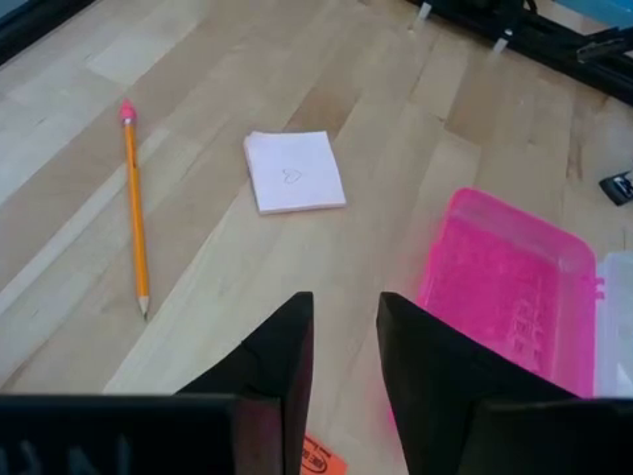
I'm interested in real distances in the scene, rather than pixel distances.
Euclidean the point at (511, 451)–the point at (429, 156): 0.408 meters
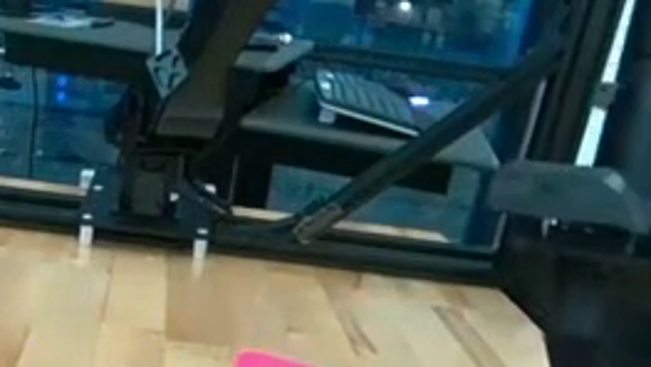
Euclidean the point at (345, 296)–the point at (372, 179): 0.120 meters
